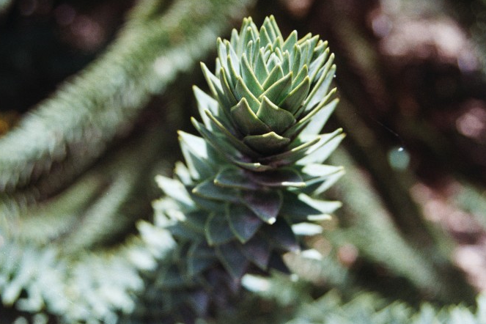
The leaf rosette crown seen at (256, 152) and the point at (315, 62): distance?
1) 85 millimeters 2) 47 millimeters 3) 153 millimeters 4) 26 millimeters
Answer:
2)
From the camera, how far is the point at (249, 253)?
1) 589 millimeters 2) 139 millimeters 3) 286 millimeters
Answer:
3)
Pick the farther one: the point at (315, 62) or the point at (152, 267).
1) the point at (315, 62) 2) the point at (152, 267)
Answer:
2)
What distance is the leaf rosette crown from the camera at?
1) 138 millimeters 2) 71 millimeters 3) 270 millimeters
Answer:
3)
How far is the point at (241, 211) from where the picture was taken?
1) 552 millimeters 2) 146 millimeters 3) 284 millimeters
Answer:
3)
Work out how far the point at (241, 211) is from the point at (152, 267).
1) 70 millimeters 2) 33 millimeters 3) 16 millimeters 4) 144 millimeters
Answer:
1)
